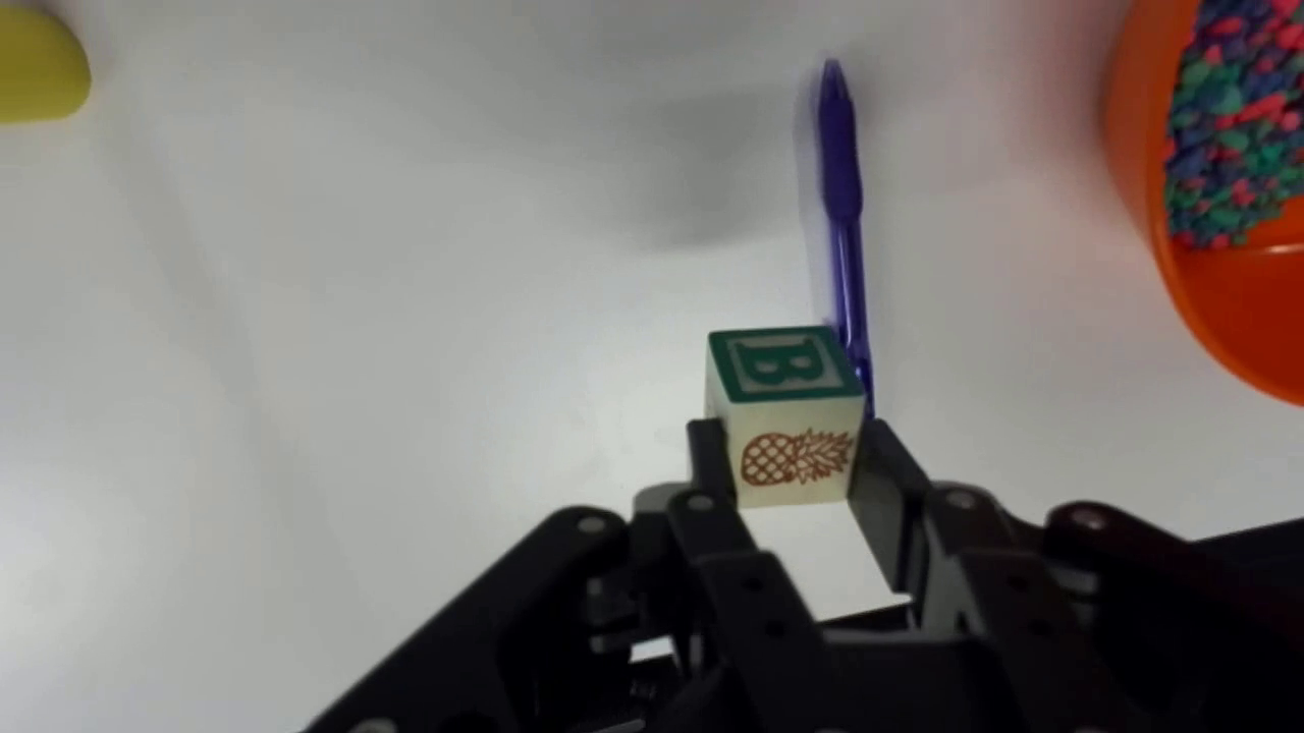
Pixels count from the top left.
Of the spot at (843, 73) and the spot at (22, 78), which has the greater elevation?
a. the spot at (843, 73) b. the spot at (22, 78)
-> b
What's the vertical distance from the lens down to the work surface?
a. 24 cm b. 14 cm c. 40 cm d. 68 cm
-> a
